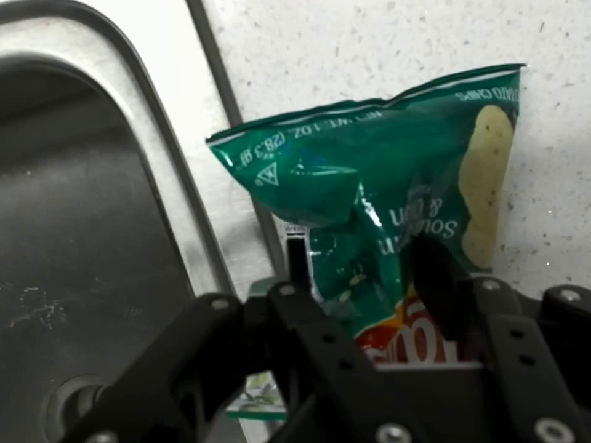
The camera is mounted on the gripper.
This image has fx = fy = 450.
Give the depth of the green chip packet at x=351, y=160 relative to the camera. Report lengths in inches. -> 5.4 in, roughly.
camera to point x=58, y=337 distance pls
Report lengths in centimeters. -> It's 38.4 cm away.
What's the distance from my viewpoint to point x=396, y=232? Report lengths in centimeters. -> 14.1 cm from the camera.
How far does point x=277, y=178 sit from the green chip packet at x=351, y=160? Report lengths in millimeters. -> Around 23 mm, point to point.
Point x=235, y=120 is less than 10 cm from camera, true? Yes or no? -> No.
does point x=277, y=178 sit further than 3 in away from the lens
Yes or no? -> Yes.
